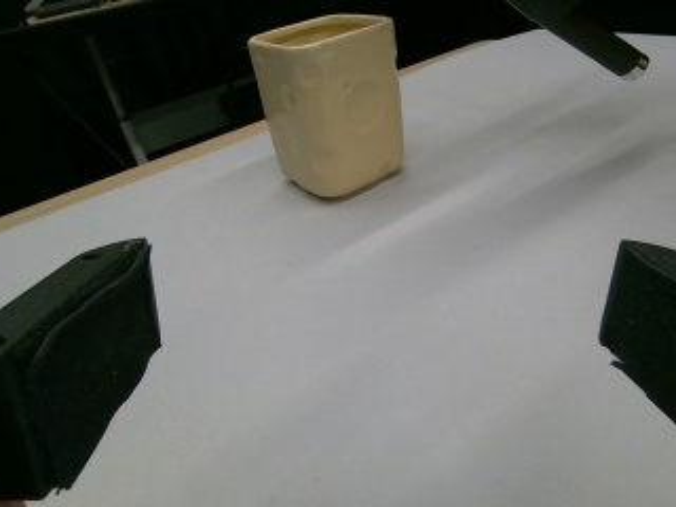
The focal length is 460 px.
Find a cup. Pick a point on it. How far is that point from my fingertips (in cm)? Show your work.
Where the fingertips would meet: at (387, 261), depth ≈ 11.2 cm
Cup: at (322, 58), depth ≈ 27.8 cm
Forward = object depth - fingertip depth = 27.8 - 11.2 = 16.6 cm
Right of the fingertips ≈ -2.5 cm
Down from the fingertips ≈ -12.1 cm
Distance = √(forward² + right² + down²) = √(16.6² + (-2.5)² + (-12.1)²) = 20.7 cm
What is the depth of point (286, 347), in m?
0.229
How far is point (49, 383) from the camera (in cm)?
6.3
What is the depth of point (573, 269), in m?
0.245
